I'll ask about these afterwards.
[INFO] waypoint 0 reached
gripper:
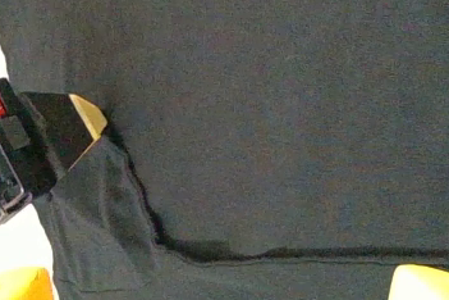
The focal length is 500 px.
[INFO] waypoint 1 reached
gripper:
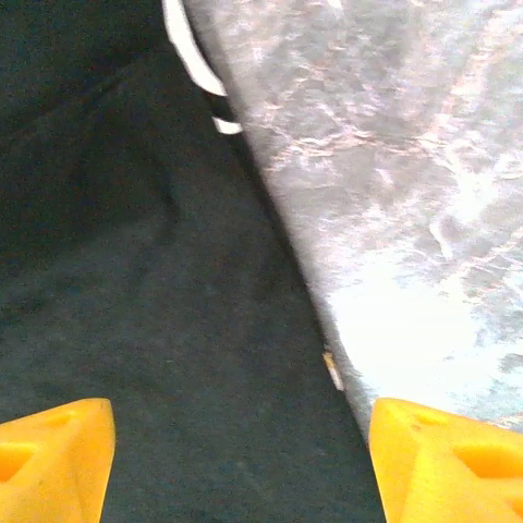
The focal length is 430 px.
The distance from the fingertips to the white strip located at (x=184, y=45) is 3.8 in.
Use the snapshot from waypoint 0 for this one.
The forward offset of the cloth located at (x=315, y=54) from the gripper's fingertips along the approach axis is 5.6 in.
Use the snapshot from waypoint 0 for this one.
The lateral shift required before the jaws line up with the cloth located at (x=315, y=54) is 1.7 in right.
